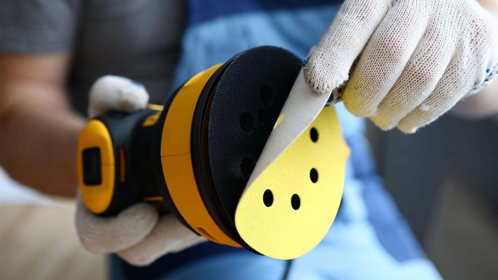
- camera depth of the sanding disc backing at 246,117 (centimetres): 31
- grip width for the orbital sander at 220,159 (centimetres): 11
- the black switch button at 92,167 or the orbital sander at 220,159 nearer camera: orbital sander
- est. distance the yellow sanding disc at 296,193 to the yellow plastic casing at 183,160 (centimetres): 7
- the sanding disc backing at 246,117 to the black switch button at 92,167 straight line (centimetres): 12
